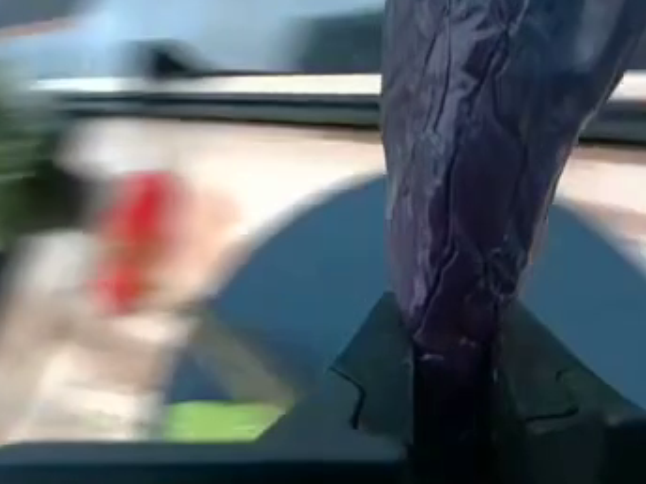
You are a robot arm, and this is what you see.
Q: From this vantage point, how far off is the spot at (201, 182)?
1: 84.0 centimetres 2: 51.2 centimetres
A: 2: 51.2 centimetres
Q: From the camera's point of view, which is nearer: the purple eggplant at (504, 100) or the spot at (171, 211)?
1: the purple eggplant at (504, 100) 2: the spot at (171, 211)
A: 1: the purple eggplant at (504, 100)
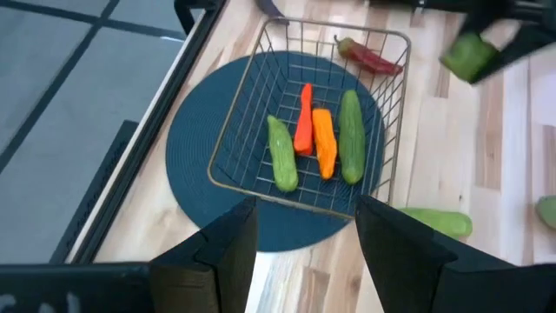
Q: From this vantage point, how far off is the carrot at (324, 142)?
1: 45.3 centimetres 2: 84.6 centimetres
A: 1: 45.3 centimetres
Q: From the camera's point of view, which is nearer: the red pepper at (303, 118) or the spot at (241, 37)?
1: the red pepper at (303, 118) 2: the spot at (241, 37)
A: 1: the red pepper at (303, 118)
